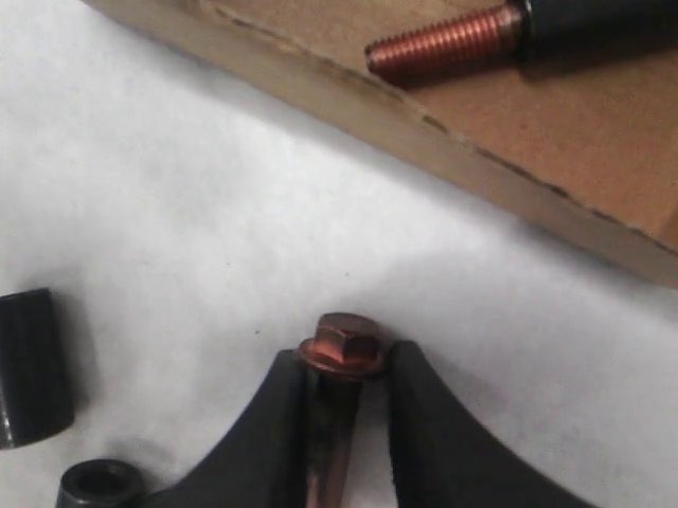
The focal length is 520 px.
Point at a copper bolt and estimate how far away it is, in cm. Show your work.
Location: (485, 34)
Edges: (368, 66), (522, 25)
Size in the image = √((522 - 368)² + (66 - 25)²) = 159 px
Physical size ≈ 3.1 cm
Depth = focal length · physical size / size in the image = 520 · 3.1 / 159 = 10.1 cm
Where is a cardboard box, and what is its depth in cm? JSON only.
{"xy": [568, 145], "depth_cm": 11.1}
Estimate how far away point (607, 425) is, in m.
0.118
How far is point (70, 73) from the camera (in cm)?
12.5
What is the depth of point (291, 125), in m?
0.121
